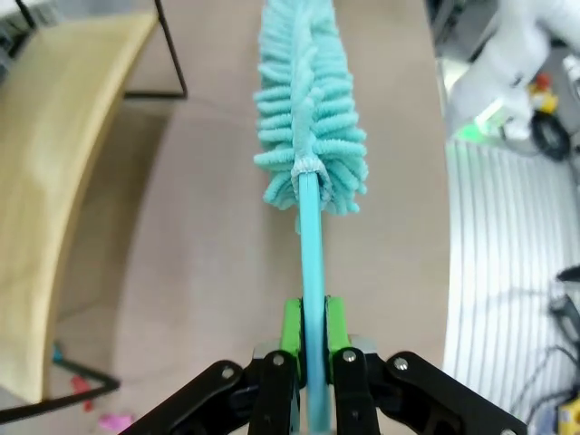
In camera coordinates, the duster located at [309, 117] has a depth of 16.1 centimeters.
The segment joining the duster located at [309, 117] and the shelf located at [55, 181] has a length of 22.2 centimeters.
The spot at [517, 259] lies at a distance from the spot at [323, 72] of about 59.3 centimeters.
